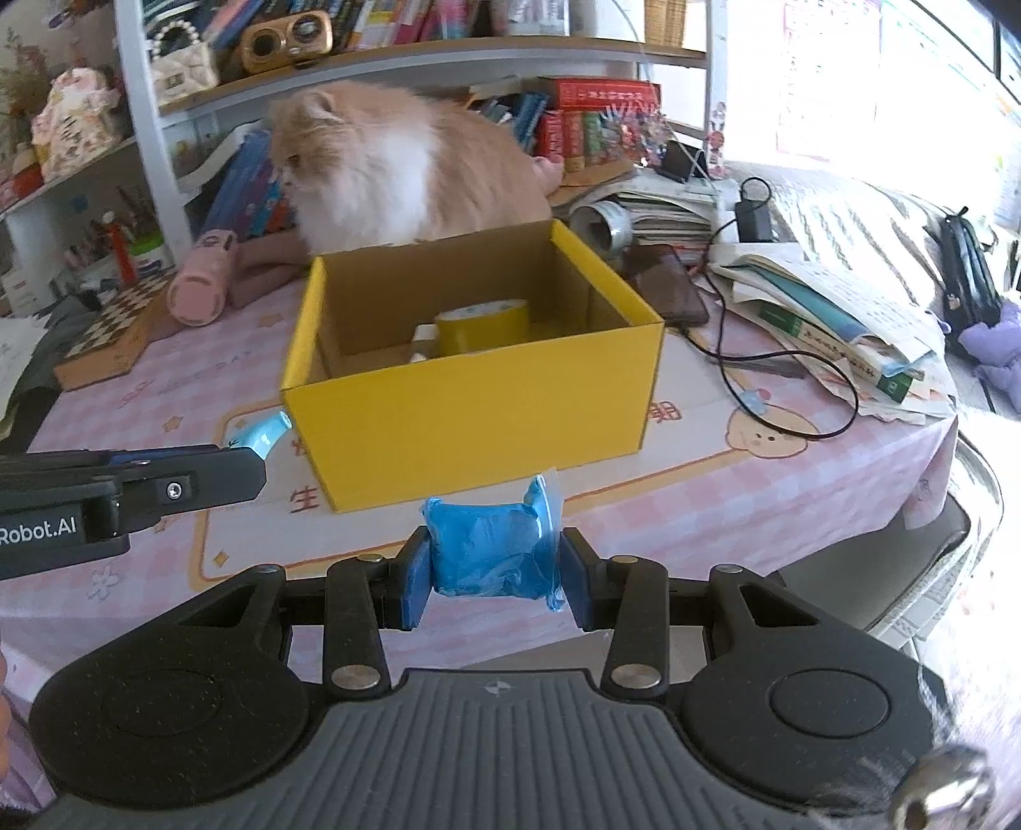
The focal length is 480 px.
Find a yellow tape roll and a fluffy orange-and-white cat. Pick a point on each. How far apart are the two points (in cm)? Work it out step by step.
Yellow tape roll: pixel (498, 324), depth ~ 40.5 cm
Fluffy orange-and-white cat: pixel (381, 165), depth ~ 40.5 cm
Gap across the image ~ 20.0 cm
Depth gap = 40.5 - 40.5 = 0.0 cm
Straight-line distance = sqrt(gap across the image**2 + depth gap**2) = sqrt(20.0**2 + 0.0**2) = 20.0 cm
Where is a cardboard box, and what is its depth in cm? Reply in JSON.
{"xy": [391, 430], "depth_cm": 29.2}
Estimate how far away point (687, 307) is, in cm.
50.2
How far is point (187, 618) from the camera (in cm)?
6.3
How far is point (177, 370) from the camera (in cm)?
50.1
